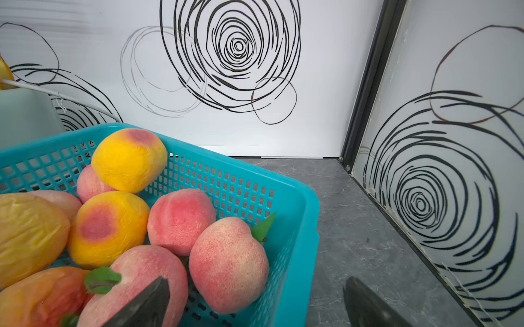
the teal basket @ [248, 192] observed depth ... 23.3 cm.
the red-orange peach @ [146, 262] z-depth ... 15.6 cm.
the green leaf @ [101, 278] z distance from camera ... 15.3 cm.
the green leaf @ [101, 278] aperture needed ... 2.8 cm.
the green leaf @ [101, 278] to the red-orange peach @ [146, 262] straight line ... 3.8 cm.
